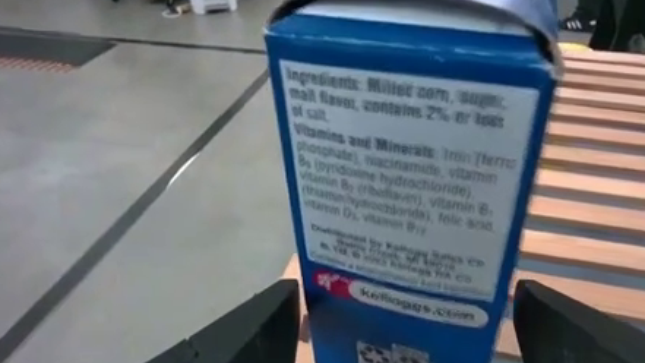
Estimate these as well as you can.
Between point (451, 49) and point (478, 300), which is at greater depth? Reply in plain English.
Point (478, 300), it's more distant.
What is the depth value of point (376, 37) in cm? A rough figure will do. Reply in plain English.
About 7 centimeters from the camera.
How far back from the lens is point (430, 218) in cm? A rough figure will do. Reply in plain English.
It's roughly 8 centimeters from the lens.
